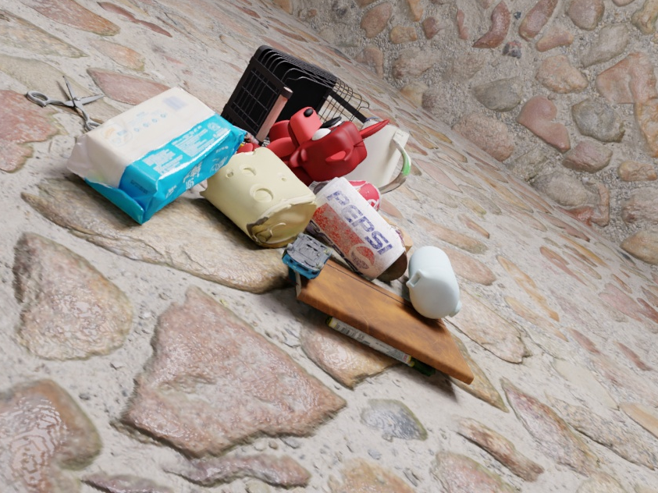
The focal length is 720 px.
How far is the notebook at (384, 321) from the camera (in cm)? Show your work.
Edge pixels: (296, 276), (467, 362)
Real span ≈ 24.0 cm
Apparent span = √((467 − 296)² + (362 − 276)²) = 191 px
Depth = focal length × real span ÷ apparent span = 720 × 24.0 ÷ 191 = 90.5 cm
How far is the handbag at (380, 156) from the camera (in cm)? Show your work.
Edge pixels: (401, 129), (372, 184)
Real span ≈ 10.5 cm
Apparent span = √((401 − 372)² + (184 − 129)²) = 62 px
Depth = focal length × real span ÷ apparent span = 720 × 10.5 ÷ 62 = 121.9 cm
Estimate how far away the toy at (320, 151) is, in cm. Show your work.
Edge pixels: (270, 127), (385, 126)
Real span ≈ 17.1 cm
Apparent span = √((385 − 270)² + (127 − 126)²) = 115 px
Depth = focal length × real span ÷ apparent span = 720 × 17.1 ÷ 115 = 107.1 cm
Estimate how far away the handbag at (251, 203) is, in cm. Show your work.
Edge pixels: (228, 160), (304, 231)
Real span ≈ 13.5 cm
Apparent span = √((304 − 228)² + (231 − 160)²) = 104 px
Depth = focal length × real span ÷ apparent span = 720 × 13.5 ÷ 104 = 93.5 cm
